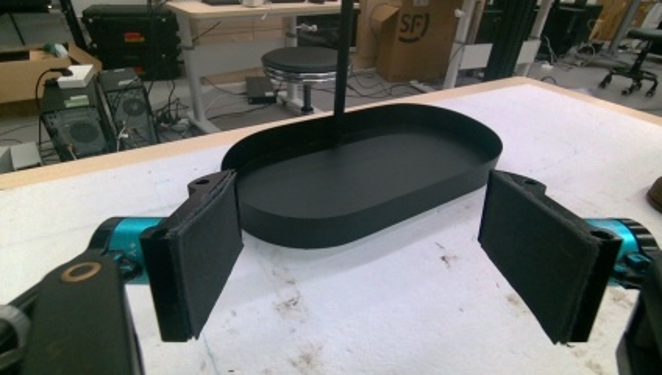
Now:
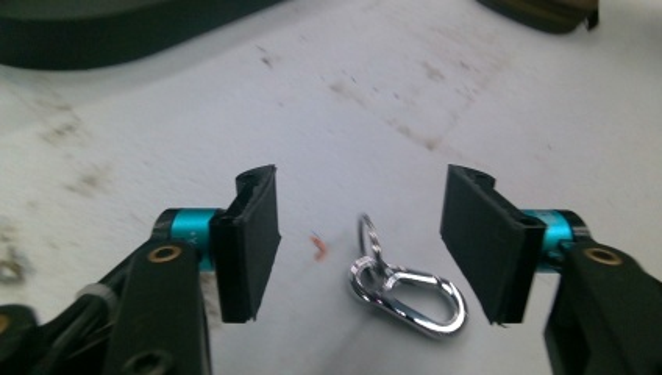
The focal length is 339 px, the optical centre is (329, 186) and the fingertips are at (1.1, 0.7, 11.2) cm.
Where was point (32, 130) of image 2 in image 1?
[269, 299]
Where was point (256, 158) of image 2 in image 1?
[442, 368]
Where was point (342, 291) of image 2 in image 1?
out of view
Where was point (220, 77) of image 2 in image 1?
[406, 271]
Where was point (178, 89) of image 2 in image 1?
[373, 278]
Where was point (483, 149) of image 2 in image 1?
out of view
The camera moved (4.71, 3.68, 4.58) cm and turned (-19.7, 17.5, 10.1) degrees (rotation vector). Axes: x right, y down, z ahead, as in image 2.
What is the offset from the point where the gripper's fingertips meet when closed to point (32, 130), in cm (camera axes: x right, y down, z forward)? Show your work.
In image 1: (269, 299)
Lens distortion: small
With the camera's turn undone = (269, 299) rotated by (19.7, -17.5, -10.1) degrees = (172, 202)
Parallax in x = 172 - 32 = 140 px
Pixels from centre = 172 - 329 = -157 px
Depth = (focal length * move right - pixels from centre * move ahead) / parallax = (339 * 4.71 - (-157) * 4.58) / 140 = (1596.69 - (-719.06)) / 140 = 2315.75 / 140 = 16.5 cm
Right of the camera ~ -14.6 cm
Down from the camera ~ -2.8 cm
From the fingertips = (right, down, depth) - fingertips = (-14.6, -2.8, 16.5) - (1.1, 0.7, 11.2) = (-15.7, -3.5, 5.3) cm
Would the fingertips close on that exact spot? no
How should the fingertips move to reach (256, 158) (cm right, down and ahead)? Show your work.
In image 1: (442, 368)
Lens distortion: small
With the camera's turn undone = (442, 368) rotated by (19.7, -17.5, -10.1) degrees = (344, 221)
Parallax in x = 344 - 256 = 88 px
Pixels from centre = 344 - 329 = 15 px
Depth = (focal length * move right - pixels from centre * move ahead) / parallax = (339 * 4.71 - 15 * 4.58) / 88 = (1596.69 - 68.7) / 88 = 1527.99 / 88 = 17.4 cm
Right of the camera = (x - centre x) * depth / focal length = (256 - 329) * 17.4 / 339 = -3.7 cm
Down from the camera = (y - centre y) * depth / focal length = (158 - 186) * 17.4 / 339 = -1.4 cm
From the fingertips = (right, down, depth) - fingertips = (-3.7, -1.4, 17.4) - (1.1, 0.7, 11.2) = (-4.8, -2.1, 6.2) cm
Would the fingertips close on that exact spot? no
